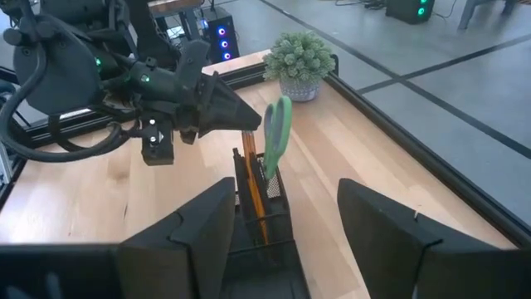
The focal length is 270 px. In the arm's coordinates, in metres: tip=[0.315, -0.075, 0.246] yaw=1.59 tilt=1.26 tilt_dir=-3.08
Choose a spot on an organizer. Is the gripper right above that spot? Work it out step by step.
Organizer: at (261, 207)
Where the gripper would land: below the image
Error right in the image: about -0.042 m
Error up in the image: about 0.150 m
Image right, in the arm's axes = (cos(yaw), sin(yaw)) = (cos(1.59), sin(1.59)) = (-0.019, 1.000)
Image up, in the arm's axes = (-sin(yaw), cos(yaw)) = (-1.000, -0.019)
Move = error right * image right + error up * image up = -0.042 * (-0.019, 1.000) + 0.150 * (-1.000, -0.019) = (-0.149, -0.045) m
Goal = tip + move = (0.315, -0.075) + (-0.149, -0.045) = (0.166, -0.120) m
Length of the move = sqrt((-0.149)^2 + (-0.045)^2) = 0.156 m
Lined up (within 0.02 m)? 0.156 >= 0.02, so no
